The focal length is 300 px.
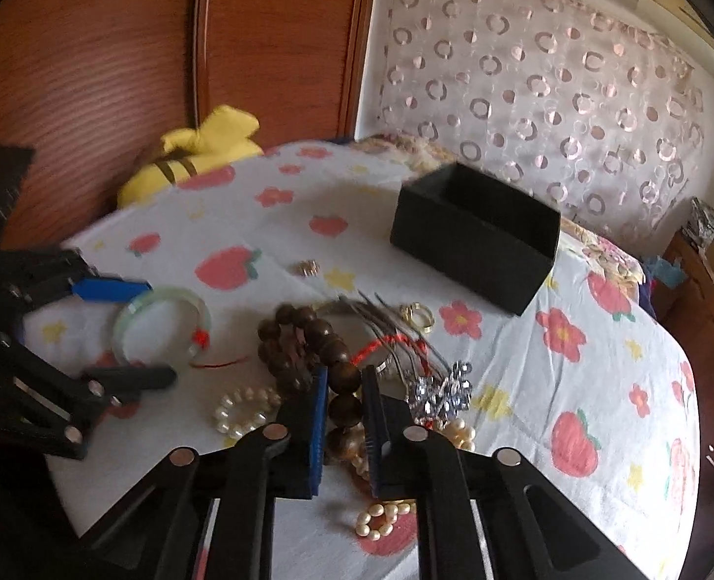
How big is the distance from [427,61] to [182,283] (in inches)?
84.95

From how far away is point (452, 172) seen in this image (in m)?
0.292

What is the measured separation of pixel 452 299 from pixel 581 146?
1.951 meters

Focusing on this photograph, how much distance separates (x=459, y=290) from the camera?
0.749ft

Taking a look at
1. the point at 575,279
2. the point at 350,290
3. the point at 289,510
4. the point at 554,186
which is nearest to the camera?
the point at 289,510

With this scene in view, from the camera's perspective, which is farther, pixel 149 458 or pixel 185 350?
pixel 185 350

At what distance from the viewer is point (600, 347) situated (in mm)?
202

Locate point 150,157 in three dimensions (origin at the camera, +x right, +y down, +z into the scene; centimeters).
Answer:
(-42.3, -28.0, 47.6)

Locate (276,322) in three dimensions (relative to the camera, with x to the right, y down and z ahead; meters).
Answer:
(-0.046, 0.019, 0.170)

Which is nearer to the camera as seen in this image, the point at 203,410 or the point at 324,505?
the point at 324,505

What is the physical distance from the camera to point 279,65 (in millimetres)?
781

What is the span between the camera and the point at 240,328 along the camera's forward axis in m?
0.176

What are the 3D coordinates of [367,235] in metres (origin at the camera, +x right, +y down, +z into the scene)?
(0.010, -0.047, 0.264)

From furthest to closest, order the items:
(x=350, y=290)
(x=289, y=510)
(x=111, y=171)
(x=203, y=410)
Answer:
(x=111, y=171) > (x=350, y=290) > (x=203, y=410) > (x=289, y=510)

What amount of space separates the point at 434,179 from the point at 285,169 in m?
0.195

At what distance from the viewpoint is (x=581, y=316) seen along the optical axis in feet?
0.747

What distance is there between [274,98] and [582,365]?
1.077m

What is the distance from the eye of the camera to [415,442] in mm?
74

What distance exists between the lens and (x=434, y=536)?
0.043 m

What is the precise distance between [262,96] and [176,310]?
3.028ft

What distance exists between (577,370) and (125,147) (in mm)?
951

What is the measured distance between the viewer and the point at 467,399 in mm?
151

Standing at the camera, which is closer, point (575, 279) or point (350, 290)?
point (350, 290)
